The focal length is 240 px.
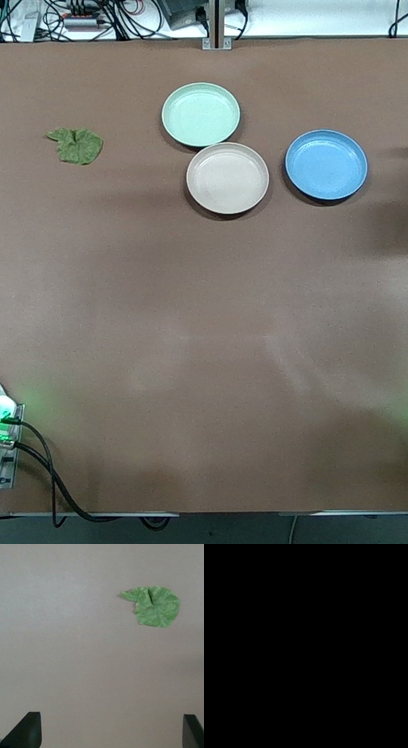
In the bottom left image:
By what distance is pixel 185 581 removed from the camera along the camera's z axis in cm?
58.2

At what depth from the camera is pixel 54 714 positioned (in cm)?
68.2

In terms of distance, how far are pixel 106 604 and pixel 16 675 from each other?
0.307m

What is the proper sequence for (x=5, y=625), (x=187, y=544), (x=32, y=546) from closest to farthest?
(x=187, y=544), (x=32, y=546), (x=5, y=625)

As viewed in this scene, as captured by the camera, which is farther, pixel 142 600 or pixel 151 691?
pixel 151 691

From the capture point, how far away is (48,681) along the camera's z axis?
67.1 centimetres

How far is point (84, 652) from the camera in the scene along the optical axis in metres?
0.645

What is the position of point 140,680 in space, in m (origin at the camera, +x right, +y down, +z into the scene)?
(0.104, 0.091, 0.635)

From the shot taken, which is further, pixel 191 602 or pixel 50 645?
pixel 50 645

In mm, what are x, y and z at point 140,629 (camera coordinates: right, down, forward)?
(100, -43, 616)

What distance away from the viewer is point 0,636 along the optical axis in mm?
670

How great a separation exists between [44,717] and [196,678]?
0.424 meters

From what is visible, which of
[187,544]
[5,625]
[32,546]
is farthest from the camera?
[5,625]

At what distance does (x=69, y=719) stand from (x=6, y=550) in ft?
1.557

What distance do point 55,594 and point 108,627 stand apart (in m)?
0.162

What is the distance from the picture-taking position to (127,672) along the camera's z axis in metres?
0.637

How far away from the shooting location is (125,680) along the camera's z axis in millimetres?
641

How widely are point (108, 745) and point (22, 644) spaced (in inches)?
14.16

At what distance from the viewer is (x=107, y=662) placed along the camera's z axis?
0.640 metres

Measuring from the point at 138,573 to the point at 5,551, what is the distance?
1.137 feet

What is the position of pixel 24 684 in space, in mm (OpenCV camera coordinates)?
(-207, 104, 681)

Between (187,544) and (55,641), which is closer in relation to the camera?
(187,544)

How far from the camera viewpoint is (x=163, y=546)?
57.7 centimetres
